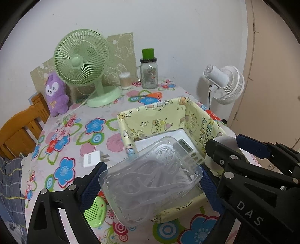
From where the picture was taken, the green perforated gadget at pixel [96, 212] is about 16.0 centimetres away.
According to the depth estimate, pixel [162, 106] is 23.5 centimetres from the camera.
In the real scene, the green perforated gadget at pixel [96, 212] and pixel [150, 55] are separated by 53.4 centimetres, point to point.
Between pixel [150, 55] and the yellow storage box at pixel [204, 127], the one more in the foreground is the yellow storage box at pixel [204, 127].
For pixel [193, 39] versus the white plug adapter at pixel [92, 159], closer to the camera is the white plug adapter at pixel [92, 159].
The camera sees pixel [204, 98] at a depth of 87.2 centimetres.
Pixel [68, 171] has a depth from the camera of 23.0 centimetres.
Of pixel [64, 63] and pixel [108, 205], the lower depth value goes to pixel [108, 205].
